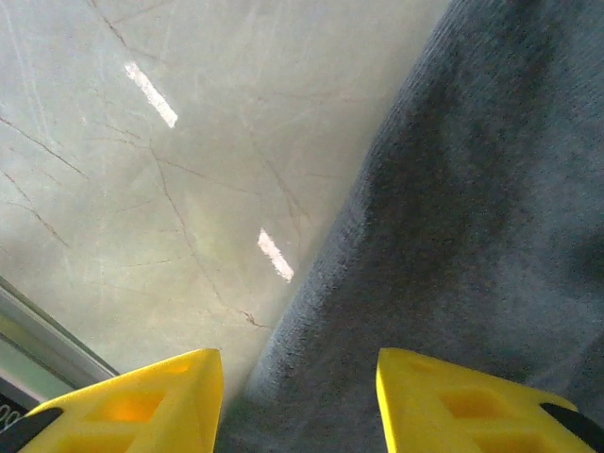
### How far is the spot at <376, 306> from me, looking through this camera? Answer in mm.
~106 millimetres

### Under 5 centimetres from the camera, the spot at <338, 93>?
No

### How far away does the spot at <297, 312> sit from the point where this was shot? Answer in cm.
~11.1 centimetres

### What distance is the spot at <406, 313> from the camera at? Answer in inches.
~4.2 inches

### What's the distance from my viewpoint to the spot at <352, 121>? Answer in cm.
~8.2 centimetres

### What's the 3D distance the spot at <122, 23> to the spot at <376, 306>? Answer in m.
~0.092 metres

